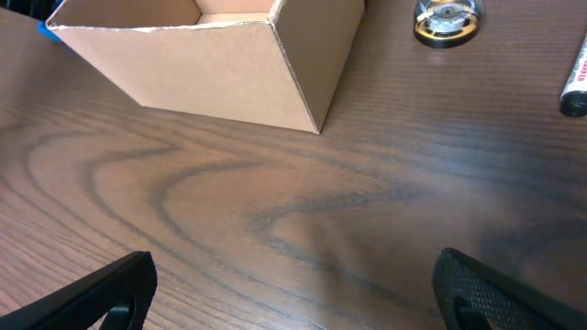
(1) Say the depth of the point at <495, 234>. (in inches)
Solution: 6.2 in
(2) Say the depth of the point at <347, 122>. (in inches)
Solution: 8.5 in
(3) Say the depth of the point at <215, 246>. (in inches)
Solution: 8.1 in
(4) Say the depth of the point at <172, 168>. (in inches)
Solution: 9.8 in
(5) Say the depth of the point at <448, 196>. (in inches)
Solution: 6.8 in
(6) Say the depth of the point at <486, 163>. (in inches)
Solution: 6.9 in
